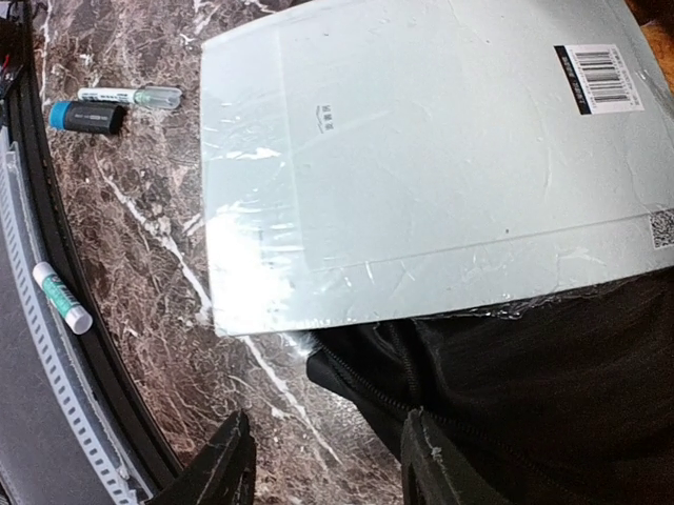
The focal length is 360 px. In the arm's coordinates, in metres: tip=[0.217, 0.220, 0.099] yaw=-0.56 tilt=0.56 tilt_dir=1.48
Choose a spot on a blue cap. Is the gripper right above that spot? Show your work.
Blue cap: at (57, 116)
Going straight down, the gripper lands at: (371, 368)
Error right in the picture ≈ -0.273 m
Error up in the picture ≈ 0.184 m
Picture right, in the arm's axes = (cos(yaw), sin(yaw)) = (cos(-0.56), sin(-0.56)) = (0.847, -0.531)
Picture up, in the arm's axes = (-sin(yaw), cos(yaw)) = (0.531, 0.847)
Move = error right × picture right + error up × picture up = -0.273 × (0.847, -0.531) + 0.184 × (0.531, 0.847) = (-0.134, 0.301) m
New position = tip + move = (0.217, 0.220) + (-0.134, 0.301) = (0.083, 0.521) m
Distance to move = √((-0.134)² + 0.301²) = 0.329 m
Lined up (within 0.02 m)? 0.329 ≥ 0.02, so no
